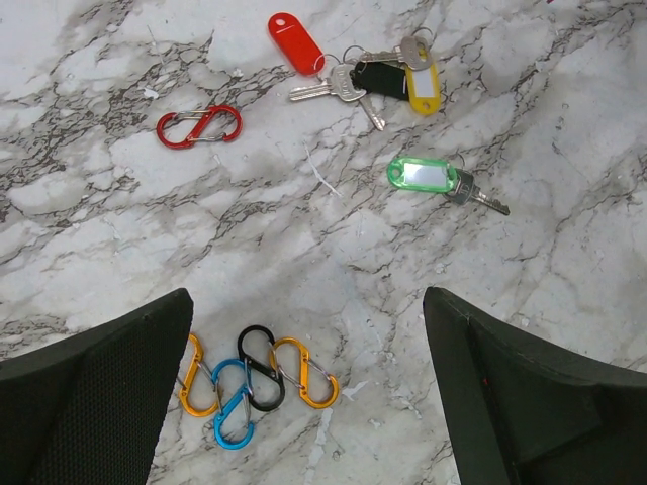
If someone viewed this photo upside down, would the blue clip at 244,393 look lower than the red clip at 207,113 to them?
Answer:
no
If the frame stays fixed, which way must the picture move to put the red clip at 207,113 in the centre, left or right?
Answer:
right
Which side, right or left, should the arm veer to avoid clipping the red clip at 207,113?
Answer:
right
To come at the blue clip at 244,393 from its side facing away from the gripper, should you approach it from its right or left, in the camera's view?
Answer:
left
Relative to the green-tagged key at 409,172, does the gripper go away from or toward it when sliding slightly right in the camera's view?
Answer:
toward
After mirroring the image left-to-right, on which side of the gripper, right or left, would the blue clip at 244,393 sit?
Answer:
right
